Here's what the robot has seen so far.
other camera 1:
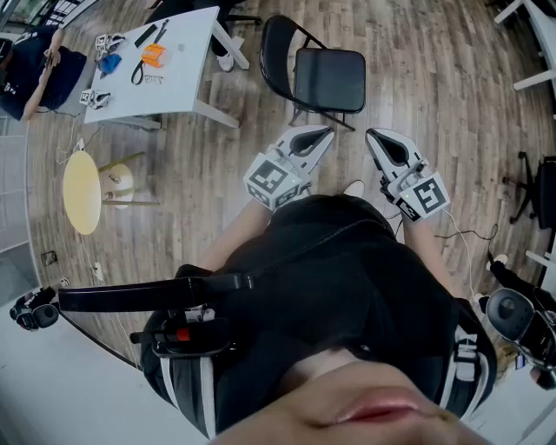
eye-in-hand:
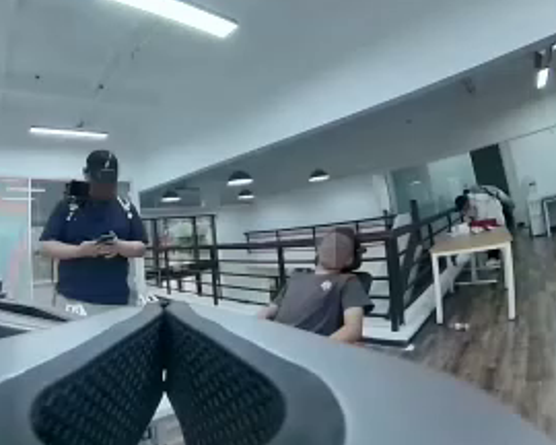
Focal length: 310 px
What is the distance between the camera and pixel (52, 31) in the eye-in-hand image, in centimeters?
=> About 231 centimetres.
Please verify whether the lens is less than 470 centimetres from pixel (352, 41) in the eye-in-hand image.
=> Yes.
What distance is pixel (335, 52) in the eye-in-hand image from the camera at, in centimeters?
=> About 298 centimetres.
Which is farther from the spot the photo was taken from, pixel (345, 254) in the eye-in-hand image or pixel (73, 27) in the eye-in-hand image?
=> Pixel (73, 27) in the eye-in-hand image.
